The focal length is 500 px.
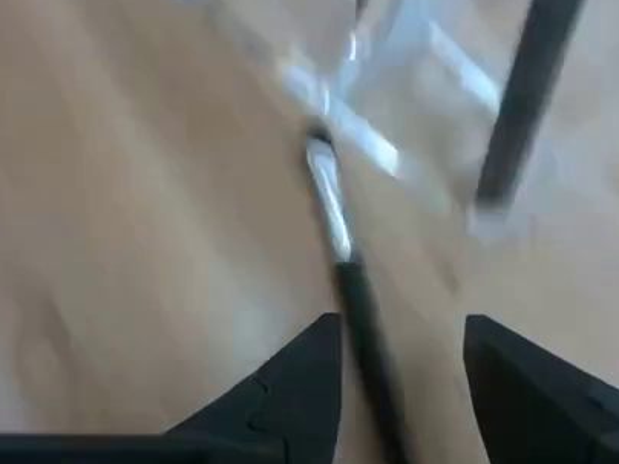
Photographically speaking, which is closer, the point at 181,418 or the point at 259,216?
the point at 181,418

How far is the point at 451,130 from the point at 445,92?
1.5 cm

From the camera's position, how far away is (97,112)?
0.119 meters

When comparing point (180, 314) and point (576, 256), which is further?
point (576, 256)

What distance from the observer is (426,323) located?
121 millimetres

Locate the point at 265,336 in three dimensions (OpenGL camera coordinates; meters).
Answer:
(-0.009, -0.023, -0.109)

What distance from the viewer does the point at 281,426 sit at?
6.0 centimetres

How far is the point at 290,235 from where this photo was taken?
120 mm

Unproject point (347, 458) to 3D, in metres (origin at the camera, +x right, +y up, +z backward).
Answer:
(0.008, -0.048, -0.103)

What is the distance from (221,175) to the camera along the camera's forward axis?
12.2cm

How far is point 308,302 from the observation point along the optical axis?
0.377ft

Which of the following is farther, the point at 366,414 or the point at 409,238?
the point at 409,238

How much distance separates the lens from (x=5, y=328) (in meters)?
0.097

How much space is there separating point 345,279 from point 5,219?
0.236 ft

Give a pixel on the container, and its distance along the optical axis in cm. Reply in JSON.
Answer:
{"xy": [400, 60], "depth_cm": 15.5}

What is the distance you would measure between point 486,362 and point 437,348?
3.2 cm

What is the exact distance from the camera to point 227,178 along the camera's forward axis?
122 millimetres

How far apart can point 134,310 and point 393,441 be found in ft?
0.202
